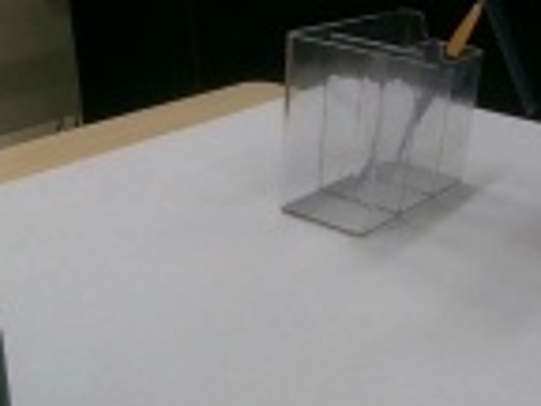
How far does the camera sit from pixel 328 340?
347 millimetres

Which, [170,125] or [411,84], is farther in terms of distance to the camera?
[170,125]

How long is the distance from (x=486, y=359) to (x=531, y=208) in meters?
0.185

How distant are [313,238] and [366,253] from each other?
31 mm

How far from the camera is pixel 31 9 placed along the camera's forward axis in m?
1.879

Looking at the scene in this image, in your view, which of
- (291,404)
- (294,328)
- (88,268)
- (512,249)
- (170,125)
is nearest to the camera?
(291,404)

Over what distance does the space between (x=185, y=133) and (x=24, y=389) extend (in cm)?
32.2

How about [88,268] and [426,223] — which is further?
[426,223]

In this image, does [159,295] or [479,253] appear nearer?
[159,295]

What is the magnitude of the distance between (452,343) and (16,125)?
171.7 centimetres

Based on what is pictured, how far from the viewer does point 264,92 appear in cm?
77.0

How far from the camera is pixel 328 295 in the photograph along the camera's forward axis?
38.5 centimetres

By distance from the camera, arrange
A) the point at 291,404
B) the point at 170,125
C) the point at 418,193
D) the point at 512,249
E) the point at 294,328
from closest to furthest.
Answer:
the point at 291,404 < the point at 294,328 < the point at 512,249 < the point at 418,193 < the point at 170,125

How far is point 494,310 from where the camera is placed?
1.232 ft

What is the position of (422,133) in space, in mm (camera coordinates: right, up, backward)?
(87, 39, -469)

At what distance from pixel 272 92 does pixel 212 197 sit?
29.5 cm

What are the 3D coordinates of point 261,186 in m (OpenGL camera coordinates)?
(-0.005, 0.010, -0.515)

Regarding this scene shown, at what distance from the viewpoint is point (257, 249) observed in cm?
42.7

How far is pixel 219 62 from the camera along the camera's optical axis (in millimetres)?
1633

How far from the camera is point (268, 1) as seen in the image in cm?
147.7

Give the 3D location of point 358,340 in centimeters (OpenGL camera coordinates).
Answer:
(3.8, -5.9, -34.8)

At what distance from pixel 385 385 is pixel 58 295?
157 mm

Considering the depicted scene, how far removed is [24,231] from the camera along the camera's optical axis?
438mm
